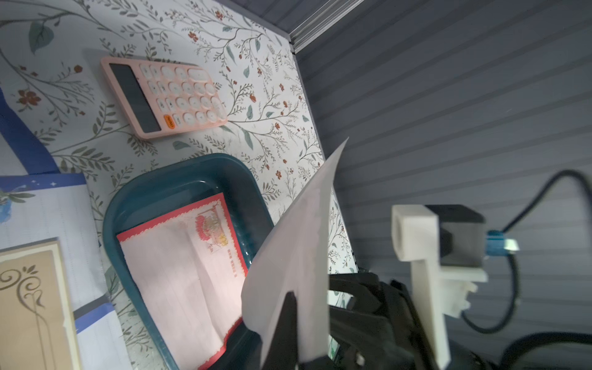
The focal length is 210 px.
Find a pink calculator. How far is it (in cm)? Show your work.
Position in the image: (167, 94)
Opposite edges: (158, 62), (172, 134)
Apparent size = √((172 - 158)² + (134 - 62)²) = 73 px
Real size ≈ 8.8 cm
Depth = focal length · real size / apparent size = 210 · 8.8 / 73 = 25.3 cm
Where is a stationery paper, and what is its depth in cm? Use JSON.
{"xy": [182, 251], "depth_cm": 24.6}
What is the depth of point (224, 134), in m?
0.34
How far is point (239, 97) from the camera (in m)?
0.38
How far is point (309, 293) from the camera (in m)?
0.08
